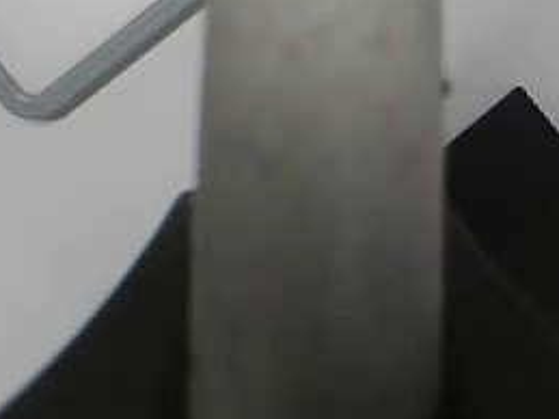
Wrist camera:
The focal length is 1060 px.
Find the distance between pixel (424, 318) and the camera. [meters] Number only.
0.085
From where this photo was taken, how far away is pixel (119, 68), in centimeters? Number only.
33.7
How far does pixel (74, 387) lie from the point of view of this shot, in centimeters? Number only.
8.3
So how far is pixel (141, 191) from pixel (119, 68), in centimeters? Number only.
4.1
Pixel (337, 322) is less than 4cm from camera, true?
No.
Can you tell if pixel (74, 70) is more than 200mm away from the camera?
Yes.
